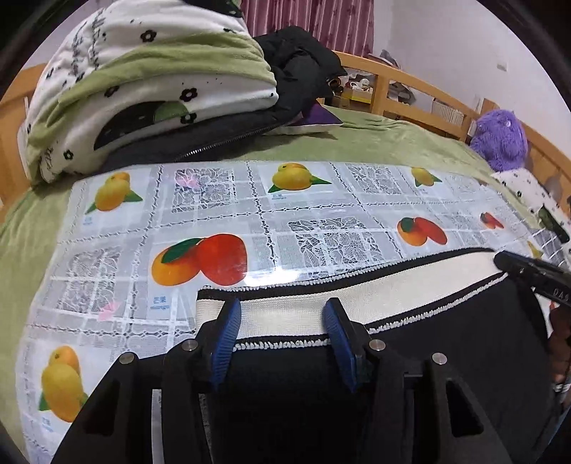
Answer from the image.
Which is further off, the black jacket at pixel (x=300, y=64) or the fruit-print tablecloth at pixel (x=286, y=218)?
the black jacket
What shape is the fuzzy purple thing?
It is roundish.
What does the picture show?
Two dark gripper fingers are over a black and white piece of fabric lying on a fruit-print cloth.
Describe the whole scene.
A white cloth printed with fruit and writing lies on a green surface with a wooden frame around it. A black and white piece of fabric is in front, near two dark gripper fingers, and part of a hand shows at the right edge. Folded patterned bedding, dark fabric and a fuzzy purple object are further back.
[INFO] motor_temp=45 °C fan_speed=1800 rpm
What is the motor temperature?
45 °C
